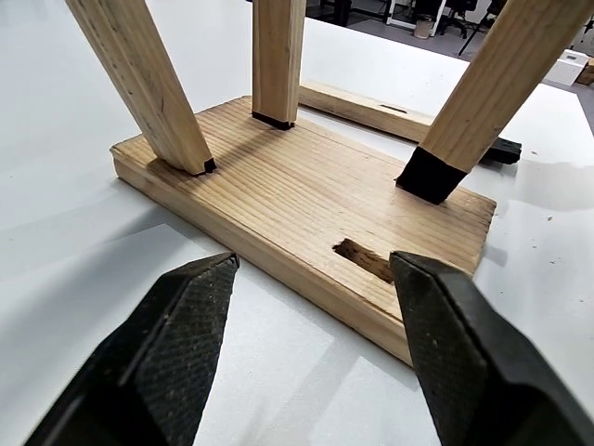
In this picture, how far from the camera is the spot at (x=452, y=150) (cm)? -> 18.4 cm.
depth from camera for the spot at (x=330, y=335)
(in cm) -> 15.1 cm.
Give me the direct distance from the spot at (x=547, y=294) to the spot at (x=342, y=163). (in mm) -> 170 mm.
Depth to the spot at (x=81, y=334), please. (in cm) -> 14.0 cm.
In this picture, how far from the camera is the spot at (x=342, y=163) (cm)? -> 22.4 cm.
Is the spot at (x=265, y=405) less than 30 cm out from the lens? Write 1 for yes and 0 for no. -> 1
